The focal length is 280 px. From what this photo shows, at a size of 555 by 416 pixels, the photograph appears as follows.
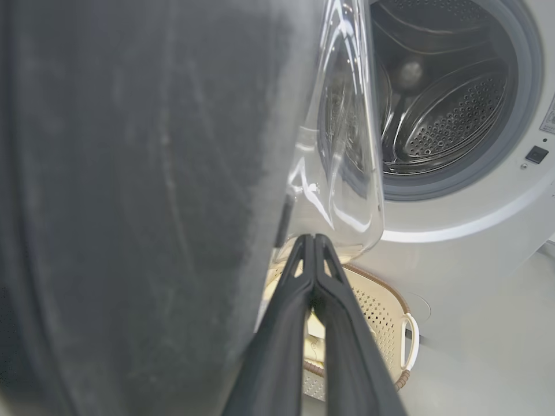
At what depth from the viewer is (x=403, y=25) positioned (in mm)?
359

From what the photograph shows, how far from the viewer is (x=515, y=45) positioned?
30.2cm

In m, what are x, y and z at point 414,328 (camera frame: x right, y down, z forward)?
(0.234, 0.208, 0.468)

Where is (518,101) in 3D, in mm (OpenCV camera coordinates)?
(315, -140, 331)

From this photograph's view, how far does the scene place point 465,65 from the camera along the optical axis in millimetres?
356

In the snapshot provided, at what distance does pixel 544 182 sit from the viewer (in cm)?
35.7

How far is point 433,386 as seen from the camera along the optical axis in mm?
554

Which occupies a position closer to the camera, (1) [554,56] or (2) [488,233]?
(1) [554,56]

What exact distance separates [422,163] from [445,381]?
47.2 centimetres

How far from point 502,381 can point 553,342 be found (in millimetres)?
282

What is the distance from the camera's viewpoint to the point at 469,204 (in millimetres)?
432

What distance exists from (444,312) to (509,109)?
1.334ft

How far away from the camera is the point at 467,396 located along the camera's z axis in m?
0.549

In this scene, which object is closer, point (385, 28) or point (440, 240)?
point (385, 28)

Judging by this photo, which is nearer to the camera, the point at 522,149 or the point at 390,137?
the point at 522,149

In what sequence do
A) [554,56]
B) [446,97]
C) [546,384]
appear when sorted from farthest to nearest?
[546,384], [446,97], [554,56]

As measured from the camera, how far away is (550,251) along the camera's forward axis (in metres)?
1.027

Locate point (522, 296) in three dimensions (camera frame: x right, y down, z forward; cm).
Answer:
(77.6, 28.4, 81.4)

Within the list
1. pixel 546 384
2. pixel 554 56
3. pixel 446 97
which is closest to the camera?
pixel 554 56

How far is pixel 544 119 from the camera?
330 millimetres

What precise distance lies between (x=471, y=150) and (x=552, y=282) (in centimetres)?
92.4

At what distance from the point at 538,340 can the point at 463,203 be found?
2.011 feet

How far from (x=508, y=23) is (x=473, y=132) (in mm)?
145
